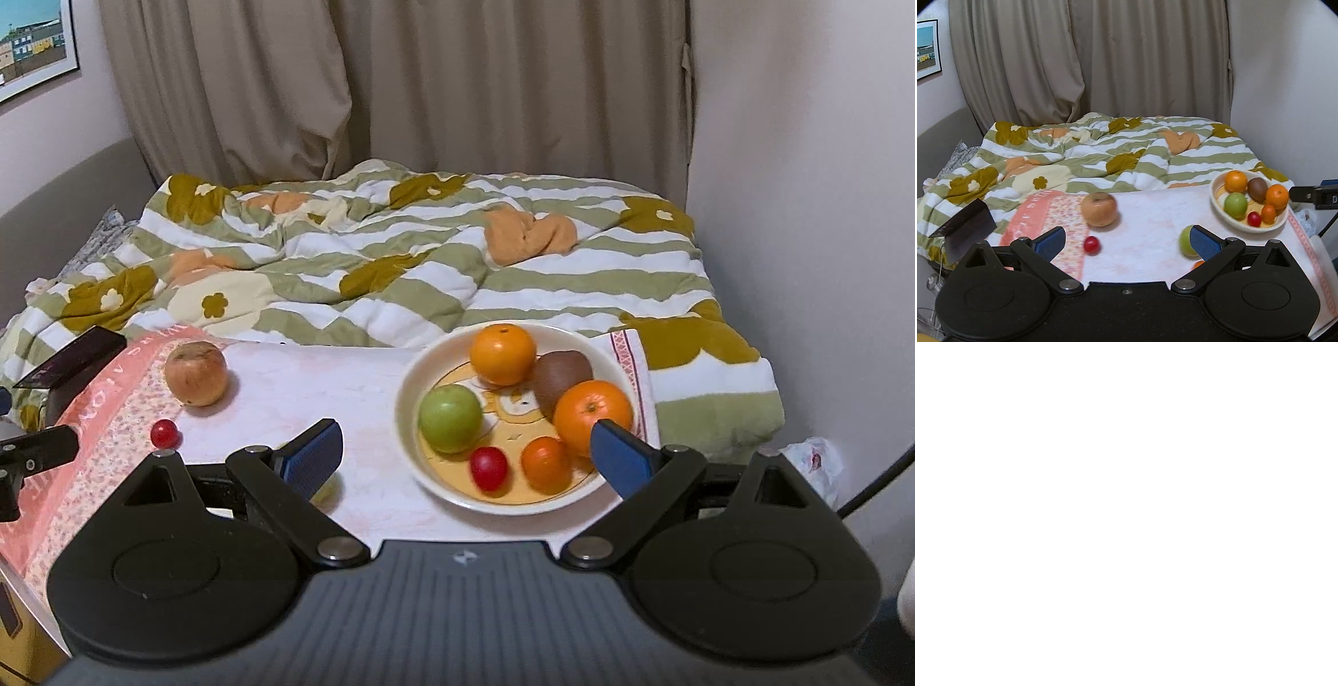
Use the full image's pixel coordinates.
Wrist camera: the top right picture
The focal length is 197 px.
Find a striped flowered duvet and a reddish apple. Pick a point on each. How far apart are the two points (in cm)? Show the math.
Striped flowered duvet: at (1114, 158), depth ~ 90.0 cm
Reddish apple: at (1098, 209), depth ~ 35.2 cm
Gap in the image plane ~ 16.4 cm
Depth gap = 90.0 - 35.2 = 54.8 cm
Distance = sqrt(gap in the image plane**2 + depth gap**2) = sqrt(16.4**2 + 54.8**2) = 57.2 cm
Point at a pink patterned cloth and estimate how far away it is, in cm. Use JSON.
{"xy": [1043, 210], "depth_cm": 42.8}
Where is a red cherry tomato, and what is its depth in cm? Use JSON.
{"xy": [1091, 244], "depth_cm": 32.9}
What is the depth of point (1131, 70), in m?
1.238
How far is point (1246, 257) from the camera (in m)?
0.085
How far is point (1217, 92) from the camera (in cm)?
129.3
